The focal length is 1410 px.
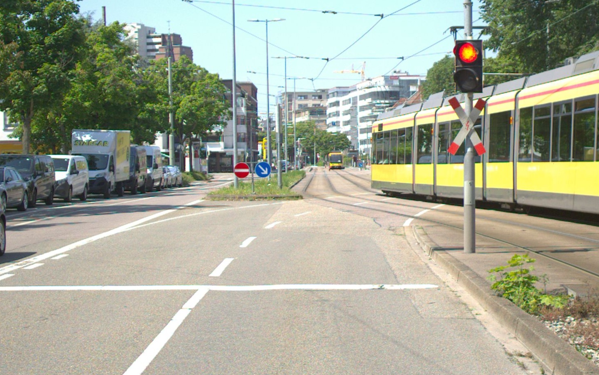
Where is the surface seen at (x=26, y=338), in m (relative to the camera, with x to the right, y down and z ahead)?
(-2.31, 1.27, 11.98)

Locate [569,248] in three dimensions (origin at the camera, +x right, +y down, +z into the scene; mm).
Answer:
(4092, 907, 21253)

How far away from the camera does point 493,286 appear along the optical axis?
49.9ft

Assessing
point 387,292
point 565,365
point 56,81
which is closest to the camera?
point 565,365

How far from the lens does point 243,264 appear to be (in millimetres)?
19956

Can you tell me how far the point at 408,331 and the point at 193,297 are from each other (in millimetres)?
3609

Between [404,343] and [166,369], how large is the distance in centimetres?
242

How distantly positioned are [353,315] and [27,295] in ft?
13.4

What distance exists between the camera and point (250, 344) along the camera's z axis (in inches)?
464

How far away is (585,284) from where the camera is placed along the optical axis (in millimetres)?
15312

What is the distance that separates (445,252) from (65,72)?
4188 centimetres

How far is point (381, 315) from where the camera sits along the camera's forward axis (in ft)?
45.5

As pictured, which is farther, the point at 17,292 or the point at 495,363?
the point at 17,292

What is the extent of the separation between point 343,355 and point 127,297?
16.8ft

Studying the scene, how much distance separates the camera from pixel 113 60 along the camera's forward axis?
7196 centimetres

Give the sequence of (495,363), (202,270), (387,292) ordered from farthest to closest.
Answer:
1. (202,270)
2. (387,292)
3. (495,363)

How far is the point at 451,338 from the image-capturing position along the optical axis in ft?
39.9

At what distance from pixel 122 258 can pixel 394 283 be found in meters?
5.94

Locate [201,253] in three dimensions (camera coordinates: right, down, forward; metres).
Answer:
(-1.58, 1.05, 22.67)

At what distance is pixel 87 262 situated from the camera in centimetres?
2106

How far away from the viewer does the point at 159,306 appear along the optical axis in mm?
14568

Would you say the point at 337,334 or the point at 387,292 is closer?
the point at 337,334

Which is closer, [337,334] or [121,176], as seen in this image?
[337,334]
